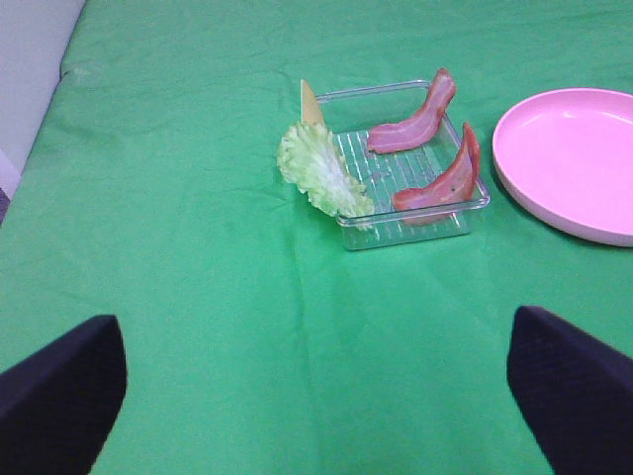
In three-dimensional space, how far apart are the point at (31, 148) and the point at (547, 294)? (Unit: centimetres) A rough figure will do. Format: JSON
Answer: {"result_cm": 57}
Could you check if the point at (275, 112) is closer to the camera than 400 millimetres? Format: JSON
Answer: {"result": false}
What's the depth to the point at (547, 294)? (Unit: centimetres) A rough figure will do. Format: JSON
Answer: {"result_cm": 41}
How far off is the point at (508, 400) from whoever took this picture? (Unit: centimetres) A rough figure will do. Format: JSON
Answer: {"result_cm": 36}
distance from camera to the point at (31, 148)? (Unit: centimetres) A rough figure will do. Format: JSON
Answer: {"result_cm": 58}
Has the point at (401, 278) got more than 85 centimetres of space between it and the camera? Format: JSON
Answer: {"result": false}
